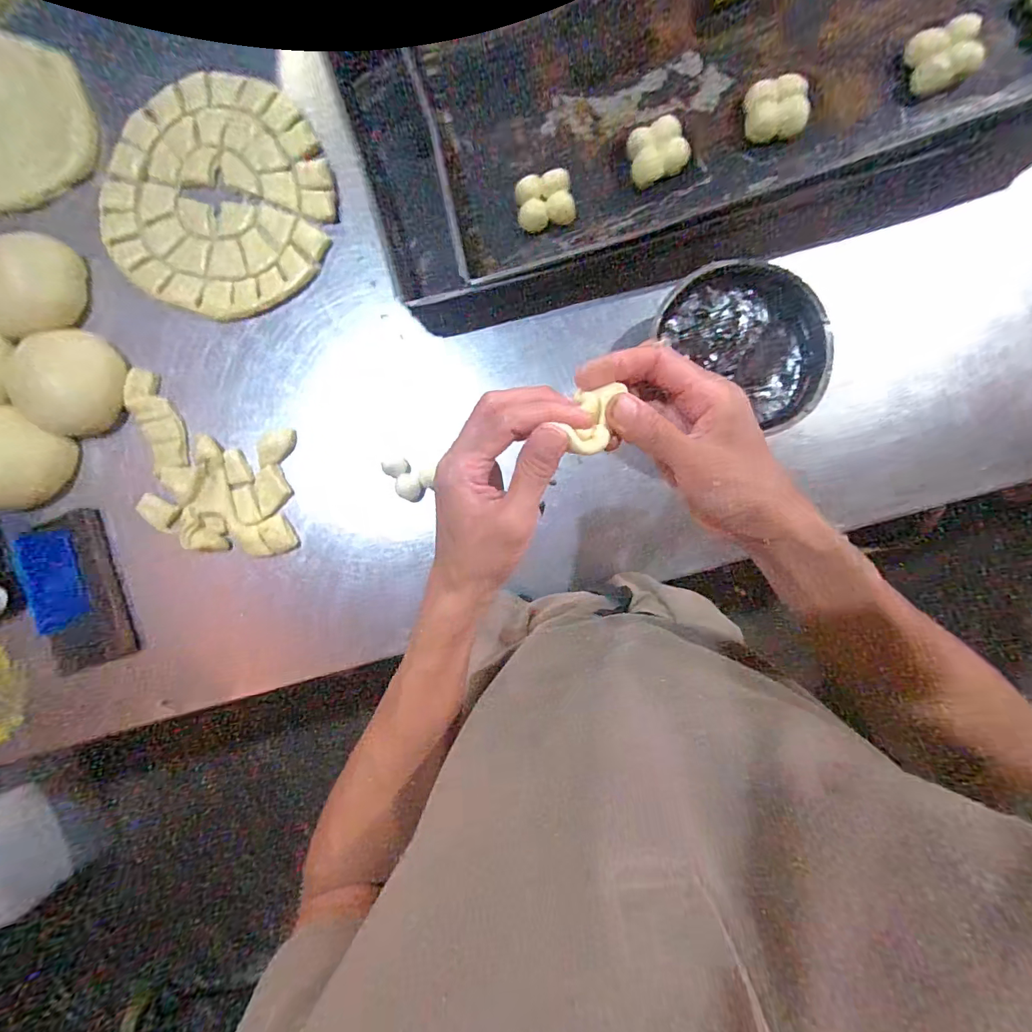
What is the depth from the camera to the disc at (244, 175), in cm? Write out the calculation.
Opposite edges: (221, 72), (221, 322)
Real size parallel to the image plane ≈ 32.3 cm
Size in the image = 322 - 72 = 250 px
Focal length ≈ 470 px
Distance = focal length · real size / size in the image = 470 · 32.3 / 250 = 60.7 cm
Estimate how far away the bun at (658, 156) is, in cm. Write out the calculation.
Opposite edges: (630, 175), (691, 148)
Real size parallel to the image plane ≈ 7.9 cm
Size in the image = √((691 - 630)² + (175 - 148)²) = 67 px
Distance = focal length · real size / size in the image = 470 · 7.9 / 67 = 55.4 cm
